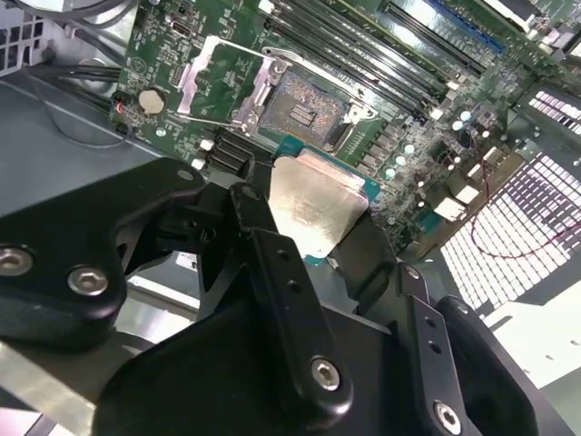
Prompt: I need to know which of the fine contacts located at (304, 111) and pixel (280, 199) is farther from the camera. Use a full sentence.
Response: From the camera's viewpoint, the farther of the fine contacts located at (304, 111) and pixel (280, 199) is the fine contacts located at (304, 111).

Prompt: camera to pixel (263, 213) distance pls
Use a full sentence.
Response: The estimated depth of pixel (263, 213) from the camera is 10.5 centimetres.

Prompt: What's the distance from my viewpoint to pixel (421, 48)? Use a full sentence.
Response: From the lens, pixel (421, 48) is about 26.3 centimetres away.

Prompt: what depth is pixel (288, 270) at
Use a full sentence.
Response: The scene depth at pixel (288, 270) is 8.2 centimetres.

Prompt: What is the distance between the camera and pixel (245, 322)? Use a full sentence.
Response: Measured from the camera, pixel (245, 322) is 7.3 centimetres away.

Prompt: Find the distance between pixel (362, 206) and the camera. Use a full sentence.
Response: In this image, the depth of pixel (362, 206) is roughly 14.6 centimetres.

